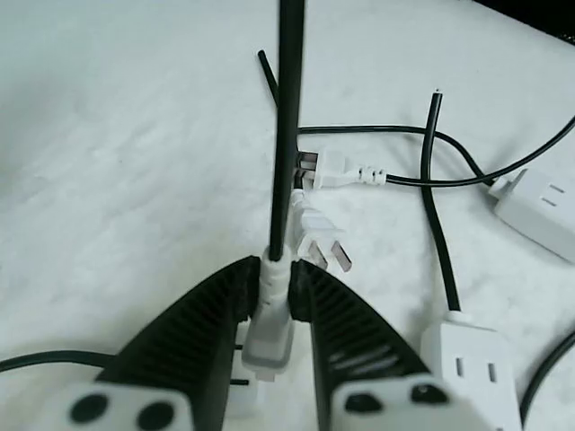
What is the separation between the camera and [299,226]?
0.19 m

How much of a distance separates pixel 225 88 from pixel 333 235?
0.16 m

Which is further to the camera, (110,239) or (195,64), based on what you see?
(195,64)

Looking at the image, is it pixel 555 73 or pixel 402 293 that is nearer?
pixel 402 293

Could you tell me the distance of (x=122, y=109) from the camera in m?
0.27

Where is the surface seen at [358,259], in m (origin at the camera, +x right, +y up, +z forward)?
(0.038, -0.025, 0.204)

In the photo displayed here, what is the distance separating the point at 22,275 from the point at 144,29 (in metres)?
0.23

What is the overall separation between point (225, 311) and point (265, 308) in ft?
0.08

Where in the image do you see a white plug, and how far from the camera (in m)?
[268, 331], 0.130 m

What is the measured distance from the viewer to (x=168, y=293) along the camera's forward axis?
193 mm

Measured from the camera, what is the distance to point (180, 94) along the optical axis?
0.29m

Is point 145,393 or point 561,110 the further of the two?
point 561,110

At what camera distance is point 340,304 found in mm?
109

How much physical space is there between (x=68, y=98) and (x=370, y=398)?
283mm

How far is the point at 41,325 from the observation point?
0.18m

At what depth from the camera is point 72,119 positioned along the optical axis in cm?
26.5

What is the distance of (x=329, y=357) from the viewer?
0.09 meters

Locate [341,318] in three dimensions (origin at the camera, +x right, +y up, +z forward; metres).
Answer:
(0.015, -0.027, 0.103)
